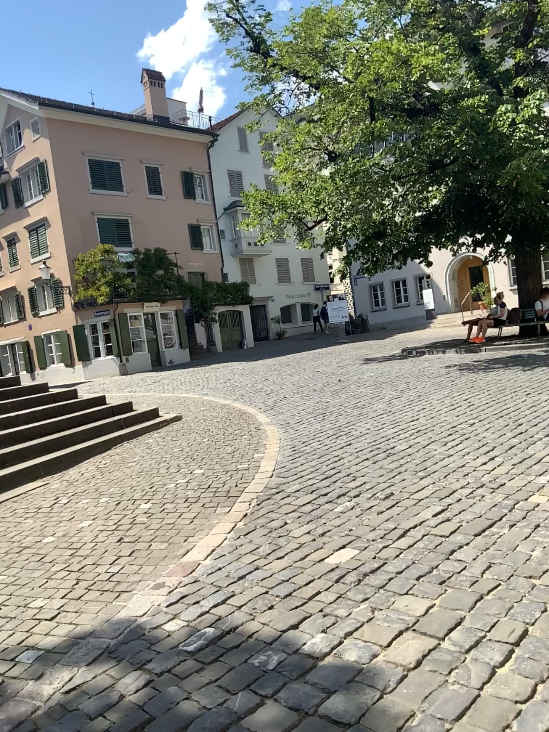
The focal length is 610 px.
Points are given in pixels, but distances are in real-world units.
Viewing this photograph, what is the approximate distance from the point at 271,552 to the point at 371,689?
56.6 inches

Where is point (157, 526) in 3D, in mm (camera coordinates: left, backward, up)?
(818, -4215, -1122)

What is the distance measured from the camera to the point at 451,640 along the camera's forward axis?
2.36 m

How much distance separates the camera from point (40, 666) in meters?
2.62

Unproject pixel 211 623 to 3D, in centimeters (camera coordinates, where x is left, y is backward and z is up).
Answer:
(29, -278, -118)

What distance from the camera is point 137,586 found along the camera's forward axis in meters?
3.33

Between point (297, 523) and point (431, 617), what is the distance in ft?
4.84

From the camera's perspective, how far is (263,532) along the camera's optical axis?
12.8 feet

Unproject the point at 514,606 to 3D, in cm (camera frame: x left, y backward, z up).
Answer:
(-100, -256, -102)

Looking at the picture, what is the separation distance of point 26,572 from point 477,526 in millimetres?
2649

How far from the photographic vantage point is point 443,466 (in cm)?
471

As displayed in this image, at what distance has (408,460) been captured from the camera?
499 centimetres

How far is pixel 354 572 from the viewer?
3.10m

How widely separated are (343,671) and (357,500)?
6.47 ft

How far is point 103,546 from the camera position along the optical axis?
394 centimetres

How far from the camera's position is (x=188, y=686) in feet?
7.55
